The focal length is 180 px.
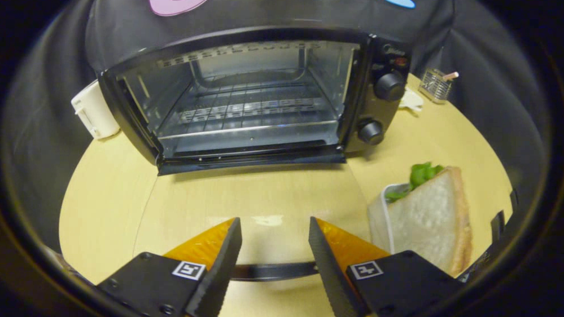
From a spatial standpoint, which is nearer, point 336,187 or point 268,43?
point 268,43

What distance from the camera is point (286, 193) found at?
231mm

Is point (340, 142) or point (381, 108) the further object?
point (340, 142)

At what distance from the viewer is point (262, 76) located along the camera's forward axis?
0.350 meters

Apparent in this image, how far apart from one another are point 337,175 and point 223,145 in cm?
16.6

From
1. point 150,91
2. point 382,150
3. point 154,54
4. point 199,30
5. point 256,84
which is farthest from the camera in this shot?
point 199,30

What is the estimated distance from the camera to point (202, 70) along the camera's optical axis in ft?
1.081

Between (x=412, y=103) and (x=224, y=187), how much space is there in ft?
1.514

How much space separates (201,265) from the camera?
0.070 meters

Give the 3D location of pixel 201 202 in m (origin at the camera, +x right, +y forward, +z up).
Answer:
(-0.106, 0.223, -0.068)

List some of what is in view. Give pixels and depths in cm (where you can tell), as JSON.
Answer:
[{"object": "crumpled white scrap", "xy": [412, 101], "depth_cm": 35.9}, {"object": "toaster oven", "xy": [254, 98], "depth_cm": 29.7}, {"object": "white tray", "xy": [377, 214], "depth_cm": 17.3}, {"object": "sandwich", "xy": [431, 220]}, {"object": "small clear container", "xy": [435, 84]}]

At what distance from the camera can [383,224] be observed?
0.159 meters

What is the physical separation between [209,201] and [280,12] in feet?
2.021

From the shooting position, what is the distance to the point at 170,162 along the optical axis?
230 mm

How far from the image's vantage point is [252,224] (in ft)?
0.660

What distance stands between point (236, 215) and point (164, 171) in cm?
12.4

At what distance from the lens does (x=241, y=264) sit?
0.163 m

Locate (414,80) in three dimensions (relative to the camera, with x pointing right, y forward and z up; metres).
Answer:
(0.483, 0.485, 0.317)
